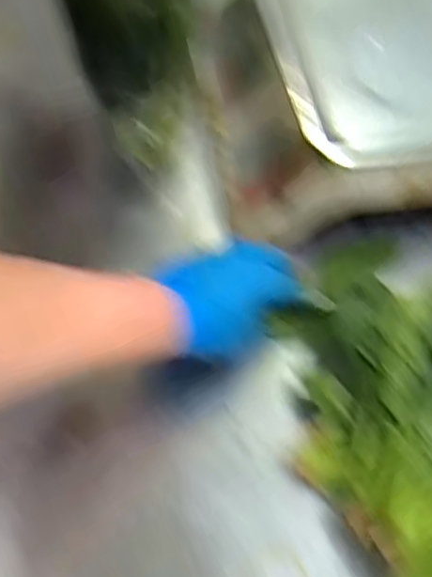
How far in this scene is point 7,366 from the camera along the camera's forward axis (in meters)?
0.341

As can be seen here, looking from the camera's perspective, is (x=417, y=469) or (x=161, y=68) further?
(x=161, y=68)

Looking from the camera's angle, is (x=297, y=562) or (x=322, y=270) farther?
(x=322, y=270)

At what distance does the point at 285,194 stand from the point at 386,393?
0.673 ft

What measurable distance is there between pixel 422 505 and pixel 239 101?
434 mm

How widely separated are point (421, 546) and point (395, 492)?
37 millimetres

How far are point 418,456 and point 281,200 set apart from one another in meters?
0.255

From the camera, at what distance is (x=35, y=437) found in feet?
1.640

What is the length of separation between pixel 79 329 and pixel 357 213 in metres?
0.297

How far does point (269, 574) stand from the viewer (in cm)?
45.2

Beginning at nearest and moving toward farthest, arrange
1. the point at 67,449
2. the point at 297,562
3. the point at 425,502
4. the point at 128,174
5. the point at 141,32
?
1. the point at 425,502
2. the point at 297,562
3. the point at 67,449
4. the point at 141,32
5. the point at 128,174

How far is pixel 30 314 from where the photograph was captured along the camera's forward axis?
35.7 centimetres

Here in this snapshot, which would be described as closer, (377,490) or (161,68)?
(377,490)

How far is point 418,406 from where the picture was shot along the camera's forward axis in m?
0.432

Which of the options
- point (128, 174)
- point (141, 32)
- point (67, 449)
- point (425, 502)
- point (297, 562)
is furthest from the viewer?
point (128, 174)

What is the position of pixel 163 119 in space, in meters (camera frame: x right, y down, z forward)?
(-0.049, -0.160, 0.632)

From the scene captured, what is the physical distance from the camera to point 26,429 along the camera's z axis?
0.498m

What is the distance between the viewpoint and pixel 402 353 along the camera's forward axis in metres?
0.452

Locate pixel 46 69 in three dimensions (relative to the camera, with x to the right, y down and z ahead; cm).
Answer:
(-18.8, -24.4, 75.4)

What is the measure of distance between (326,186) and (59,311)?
273 mm

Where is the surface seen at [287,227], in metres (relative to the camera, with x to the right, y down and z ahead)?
(0.066, -0.055, 0.585)

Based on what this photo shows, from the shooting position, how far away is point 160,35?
56.9 cm

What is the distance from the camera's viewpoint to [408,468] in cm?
42.0
